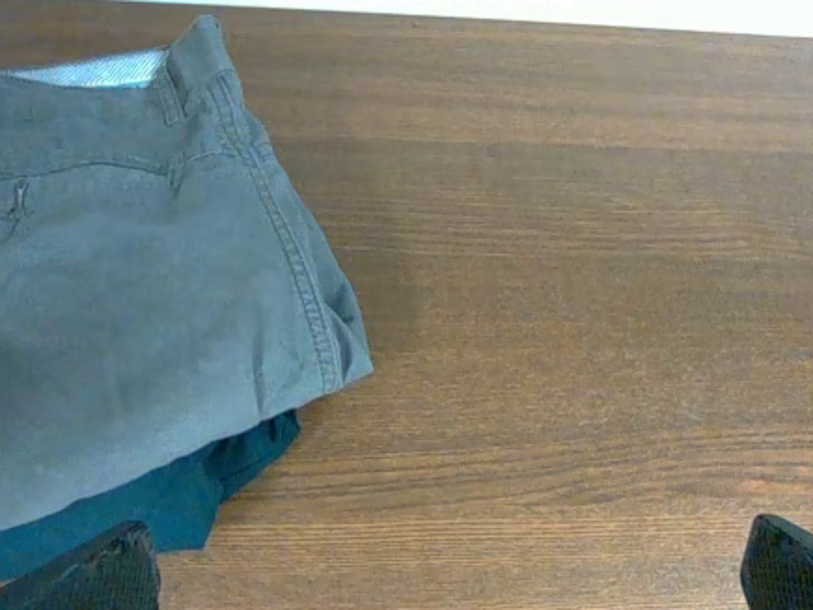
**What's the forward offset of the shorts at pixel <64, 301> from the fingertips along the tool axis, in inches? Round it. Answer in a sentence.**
Along the tool axis, the shorts at pixel <64, 301> sits beyond the tool tip by 7 in.

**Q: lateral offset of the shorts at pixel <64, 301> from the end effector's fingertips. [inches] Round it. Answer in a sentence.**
The horizontal offset in the image from the tool tip to the shorts at pixel <64, 301> is 7 in left.

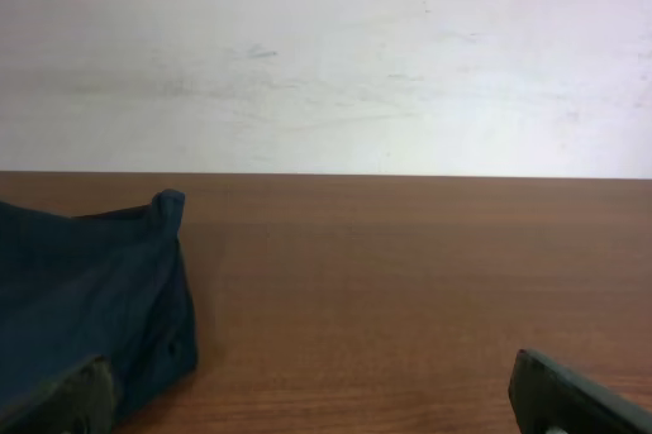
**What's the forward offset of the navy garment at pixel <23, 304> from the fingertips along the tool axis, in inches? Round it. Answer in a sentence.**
Along the tool axis, the navy garment at pixel <23, 304> sits beyond the tool tip by 6 in.

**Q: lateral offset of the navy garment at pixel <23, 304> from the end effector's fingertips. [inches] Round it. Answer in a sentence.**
The horizontal offset in the image from the tool tip to the navy garment at pixel <23, 304> is 8 in left.

